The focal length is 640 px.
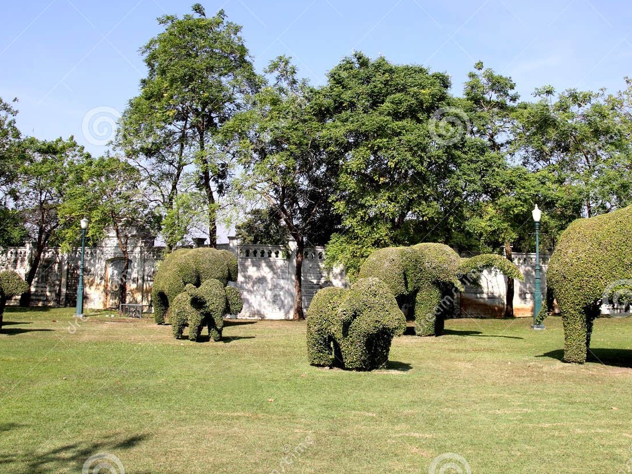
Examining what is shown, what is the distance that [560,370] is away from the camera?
12063 millimetres

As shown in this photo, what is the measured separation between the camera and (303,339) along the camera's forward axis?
17894 millimetres

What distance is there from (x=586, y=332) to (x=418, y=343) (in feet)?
17.4

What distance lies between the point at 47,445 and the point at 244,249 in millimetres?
20671

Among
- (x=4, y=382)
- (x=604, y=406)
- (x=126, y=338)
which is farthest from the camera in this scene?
(x=126, y=338)

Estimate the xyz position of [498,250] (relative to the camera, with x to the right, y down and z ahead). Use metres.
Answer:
(8.03, 0.61, 27.52)

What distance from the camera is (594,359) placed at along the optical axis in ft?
44.0

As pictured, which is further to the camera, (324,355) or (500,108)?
(500,108)

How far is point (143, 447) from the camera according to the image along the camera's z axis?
7.04 metres

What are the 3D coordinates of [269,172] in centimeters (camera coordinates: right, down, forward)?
(-175, -242, 2425)

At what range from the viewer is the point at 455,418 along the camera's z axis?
8.30 m

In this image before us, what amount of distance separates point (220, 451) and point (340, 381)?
175 inches

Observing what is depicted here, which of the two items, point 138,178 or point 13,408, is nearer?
point 13,408

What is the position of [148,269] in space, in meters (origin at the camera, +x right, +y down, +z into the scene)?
(-7.64, 1.50, 29.97)

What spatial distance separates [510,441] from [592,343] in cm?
1089

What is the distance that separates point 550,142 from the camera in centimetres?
2637

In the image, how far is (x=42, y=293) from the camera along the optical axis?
3327 centimetres

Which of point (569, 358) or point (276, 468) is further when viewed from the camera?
point (569, 358)

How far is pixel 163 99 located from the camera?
2654 centimetres

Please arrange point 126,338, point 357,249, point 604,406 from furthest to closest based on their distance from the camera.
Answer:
point 357,249
point 126,338
point 604,406

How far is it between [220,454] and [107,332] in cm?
1339

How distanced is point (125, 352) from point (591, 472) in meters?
11.1

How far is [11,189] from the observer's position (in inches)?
1214
